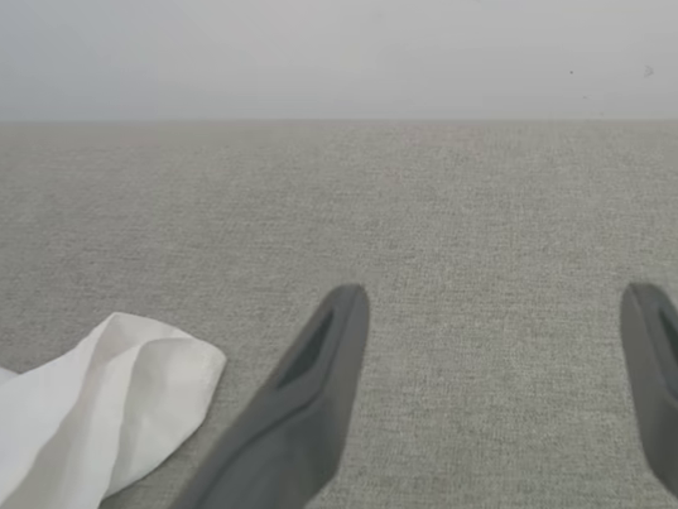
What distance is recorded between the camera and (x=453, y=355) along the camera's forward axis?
9.08 inches

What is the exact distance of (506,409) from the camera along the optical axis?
0.692 feet

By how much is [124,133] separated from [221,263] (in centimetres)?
16.3

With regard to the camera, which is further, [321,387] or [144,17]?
[144,17]

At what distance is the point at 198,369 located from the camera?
0.237 meters

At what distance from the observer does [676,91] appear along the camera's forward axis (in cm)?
47.2

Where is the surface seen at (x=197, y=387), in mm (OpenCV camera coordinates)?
(-47, 45, 233)

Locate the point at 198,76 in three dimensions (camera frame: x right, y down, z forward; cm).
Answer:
(-11.8, -15.2, 55.6)

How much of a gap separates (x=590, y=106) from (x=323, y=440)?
1.602 ft

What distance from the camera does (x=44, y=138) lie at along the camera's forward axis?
42.1 cm

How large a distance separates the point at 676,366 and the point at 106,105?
23.22 inches

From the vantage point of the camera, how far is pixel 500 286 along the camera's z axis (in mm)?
253

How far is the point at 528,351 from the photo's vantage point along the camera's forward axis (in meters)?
0.226

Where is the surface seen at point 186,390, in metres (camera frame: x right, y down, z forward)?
(-0.050, 0.046, 0.232)

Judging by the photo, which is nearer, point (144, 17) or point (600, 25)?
point (600, 25)

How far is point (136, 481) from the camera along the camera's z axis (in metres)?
0.222

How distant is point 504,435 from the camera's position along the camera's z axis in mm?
205

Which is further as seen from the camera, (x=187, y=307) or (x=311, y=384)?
(x=187, y=307)

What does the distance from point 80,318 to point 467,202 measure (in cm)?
17.2

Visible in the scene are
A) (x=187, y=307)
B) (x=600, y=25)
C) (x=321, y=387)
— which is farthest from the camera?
(x=600, y=25)

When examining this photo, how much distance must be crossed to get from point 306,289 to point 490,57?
1.022 ft

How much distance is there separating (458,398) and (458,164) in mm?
149

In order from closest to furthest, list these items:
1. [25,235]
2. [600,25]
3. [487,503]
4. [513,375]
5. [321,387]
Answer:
[321,387]
[487,503]
[513,375]
[25,235]
[600,25]
